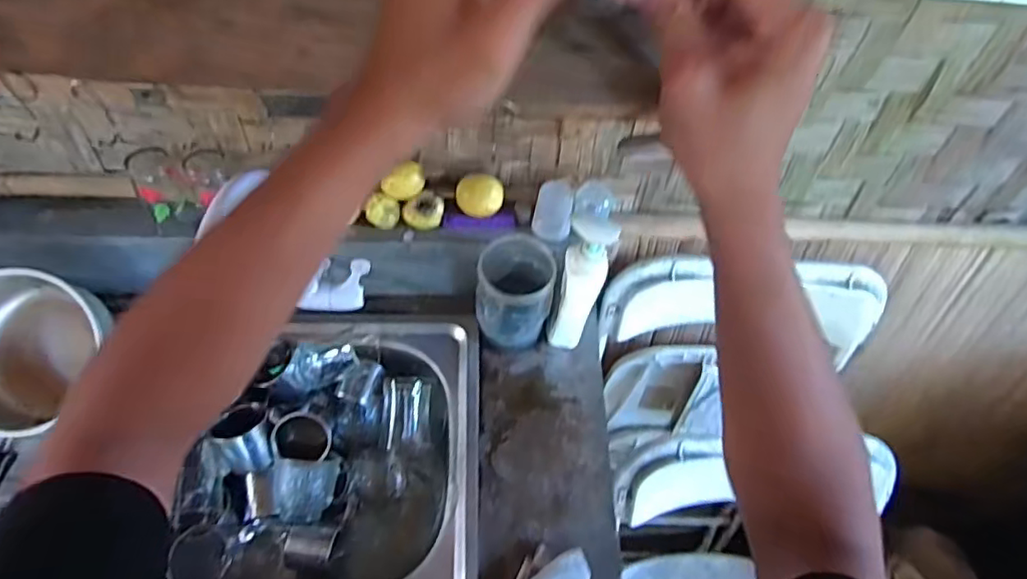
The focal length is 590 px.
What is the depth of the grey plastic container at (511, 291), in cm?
81.3
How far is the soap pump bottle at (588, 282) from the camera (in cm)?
76.0
